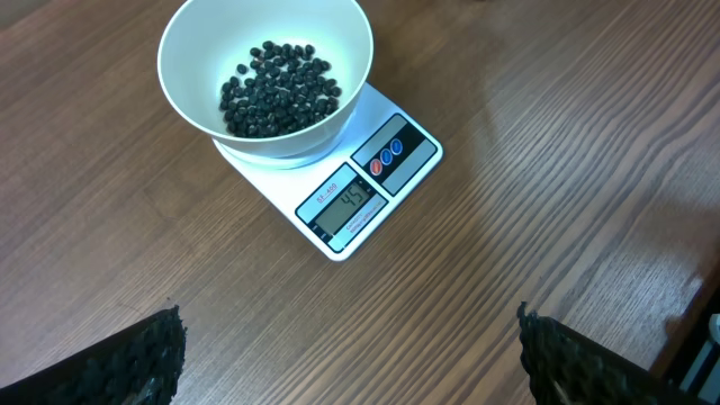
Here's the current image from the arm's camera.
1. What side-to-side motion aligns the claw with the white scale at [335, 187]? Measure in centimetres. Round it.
The lateral shift required before the jaws line up with the white scale at [335, 187] is 2 centimetres to the left.
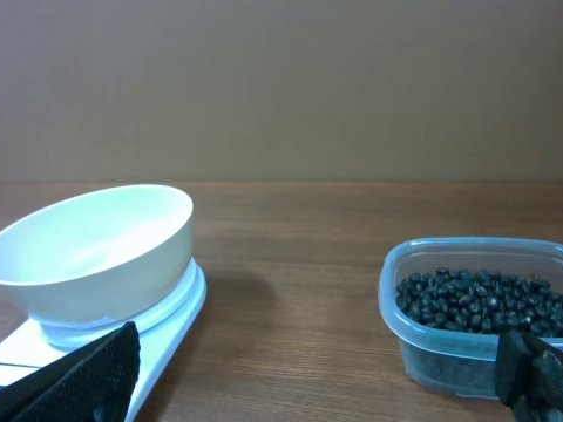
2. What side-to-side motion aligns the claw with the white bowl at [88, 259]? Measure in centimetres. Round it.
The lateral shift required before the jaws line up with the white bowl at [88, 259] is 24 centimetres to the left.
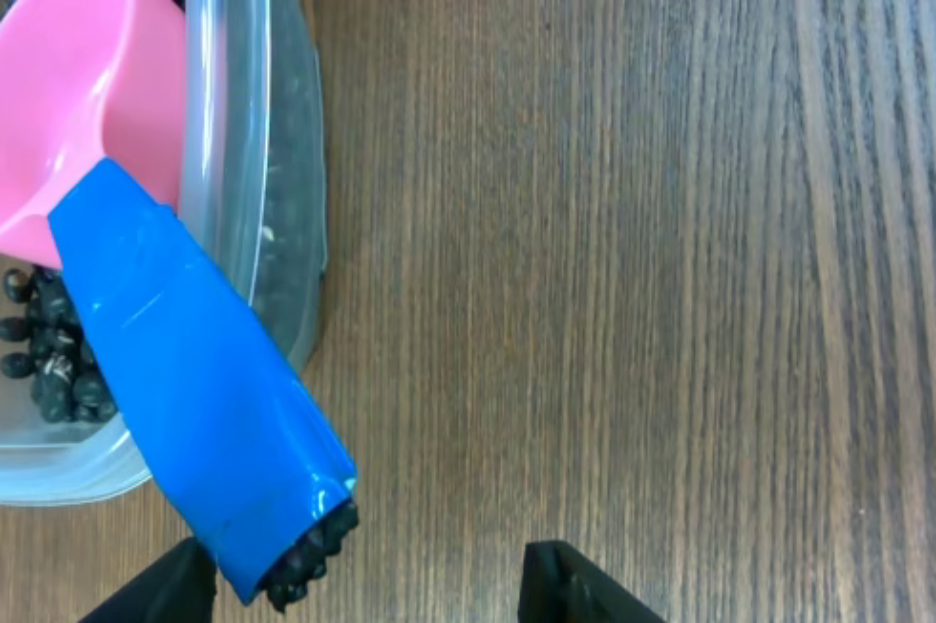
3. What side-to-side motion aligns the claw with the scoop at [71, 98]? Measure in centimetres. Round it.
The lateral shift required before the jaws line up with the scoop at [71, 98] is 8 centimetres to the left.
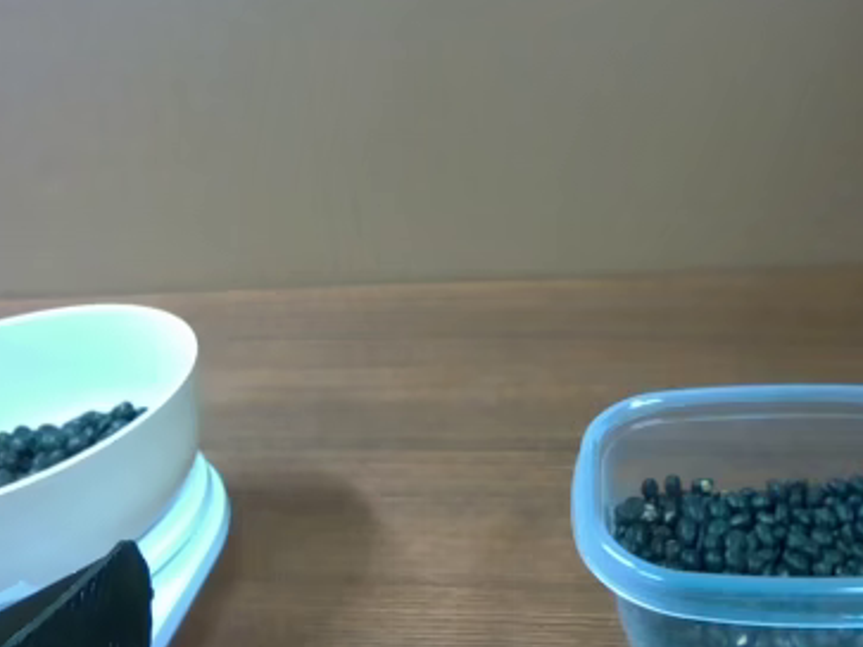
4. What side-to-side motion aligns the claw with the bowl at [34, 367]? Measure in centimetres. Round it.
The lateral shift required before the jaws line up with the bowl at [34, 367] is 25 centimetres to the left.
